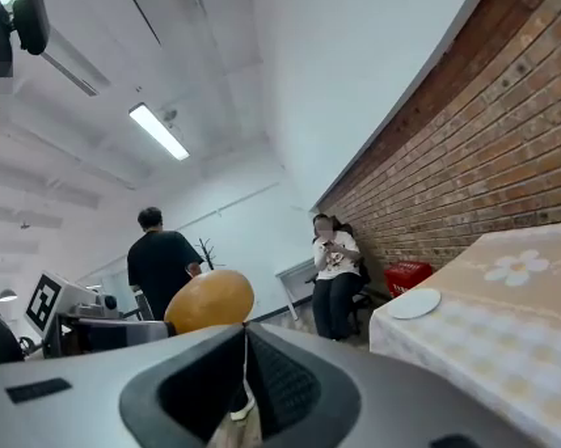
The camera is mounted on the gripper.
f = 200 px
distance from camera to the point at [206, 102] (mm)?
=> 2368 mm
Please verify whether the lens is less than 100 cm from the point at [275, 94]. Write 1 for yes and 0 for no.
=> 0
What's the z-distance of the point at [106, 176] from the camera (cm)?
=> 265.1 cm
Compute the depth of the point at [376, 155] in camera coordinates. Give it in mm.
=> 1372 mm
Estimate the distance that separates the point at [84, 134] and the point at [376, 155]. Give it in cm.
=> 341.2 cm
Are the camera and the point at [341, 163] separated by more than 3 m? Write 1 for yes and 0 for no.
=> 0
